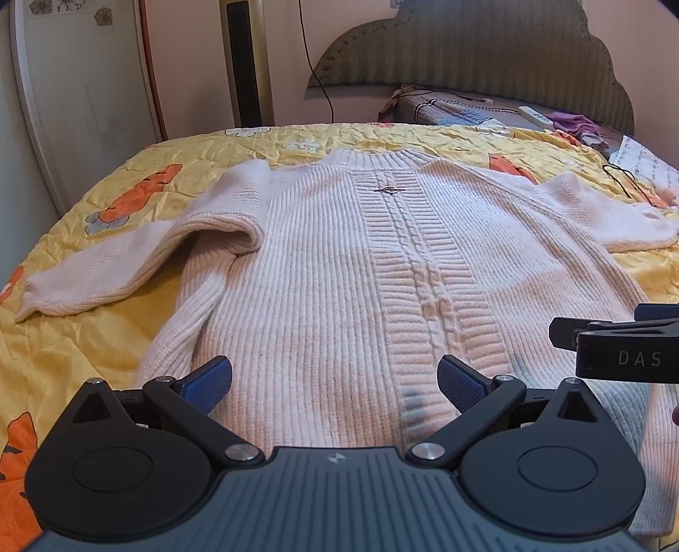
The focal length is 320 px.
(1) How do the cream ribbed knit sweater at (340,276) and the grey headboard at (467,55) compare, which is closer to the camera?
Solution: The cream ribbed knit sweater, I think.
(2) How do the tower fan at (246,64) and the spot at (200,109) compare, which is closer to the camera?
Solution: The tower fan at (246,64), I think.
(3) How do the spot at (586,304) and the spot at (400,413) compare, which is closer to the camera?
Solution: The spot at (400,413), I think.
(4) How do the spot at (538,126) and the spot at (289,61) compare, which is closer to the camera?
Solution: The spot at (538,126), I think.
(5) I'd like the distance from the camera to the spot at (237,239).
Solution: Its depth is about 259 mm.
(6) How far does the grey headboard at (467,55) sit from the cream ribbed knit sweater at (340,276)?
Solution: Around 1430 mm.
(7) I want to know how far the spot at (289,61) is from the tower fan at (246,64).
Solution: Roughly 467 mm.
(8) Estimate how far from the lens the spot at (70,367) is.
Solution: That's 179 mm.
